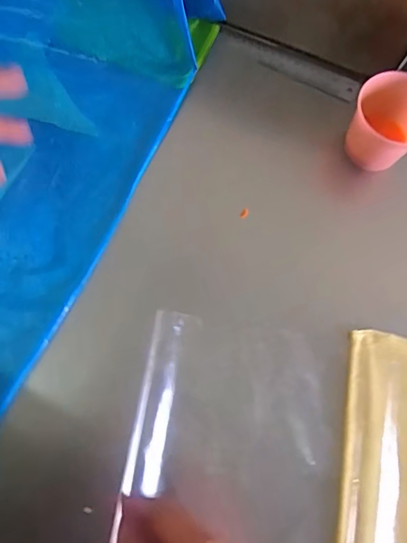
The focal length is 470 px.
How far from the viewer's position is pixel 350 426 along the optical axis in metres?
0.442

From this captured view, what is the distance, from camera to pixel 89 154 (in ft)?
1.630

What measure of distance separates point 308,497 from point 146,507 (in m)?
0.152

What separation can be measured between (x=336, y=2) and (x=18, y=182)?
373 millimetres

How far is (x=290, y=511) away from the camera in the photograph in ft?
1.432

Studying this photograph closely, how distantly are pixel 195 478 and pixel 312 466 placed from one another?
0.103m

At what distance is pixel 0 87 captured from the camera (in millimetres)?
357

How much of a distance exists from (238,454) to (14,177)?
350 millimetres

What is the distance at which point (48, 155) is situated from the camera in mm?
495

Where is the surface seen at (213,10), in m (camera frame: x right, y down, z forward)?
(0.012, -0.303, 0.499)

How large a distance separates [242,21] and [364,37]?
141mm

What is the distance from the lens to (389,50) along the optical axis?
18.09 inches

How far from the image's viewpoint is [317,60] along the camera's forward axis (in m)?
0.509

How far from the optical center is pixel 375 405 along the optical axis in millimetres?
445

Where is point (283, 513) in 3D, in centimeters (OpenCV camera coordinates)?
(6.9, 20.0, 43.7)

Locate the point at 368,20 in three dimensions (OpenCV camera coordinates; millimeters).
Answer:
(167, -254, 434)

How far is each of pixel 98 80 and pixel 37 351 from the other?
0.296m

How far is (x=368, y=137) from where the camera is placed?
1.420 ft
